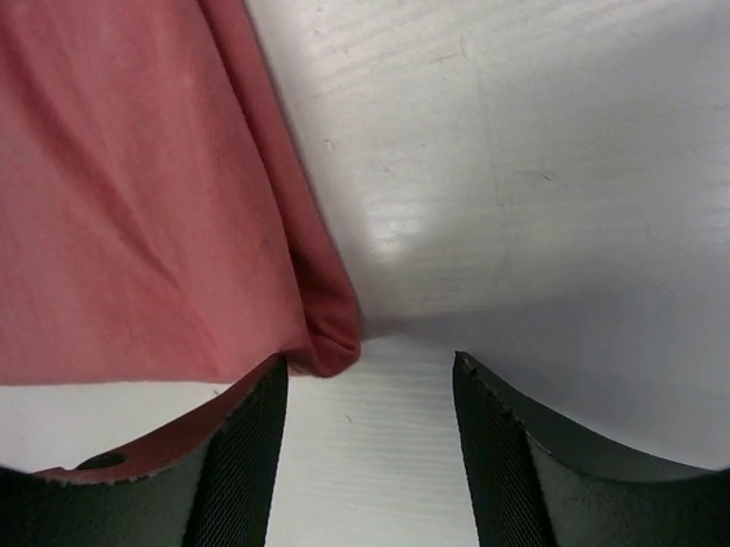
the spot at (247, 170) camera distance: 141 mm
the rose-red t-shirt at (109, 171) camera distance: 166 mm
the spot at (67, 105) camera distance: 165 mm
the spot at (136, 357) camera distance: 198 mm
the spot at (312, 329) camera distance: 154 mm
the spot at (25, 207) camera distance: 195 mm
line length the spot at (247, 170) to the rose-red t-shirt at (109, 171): 56 mm
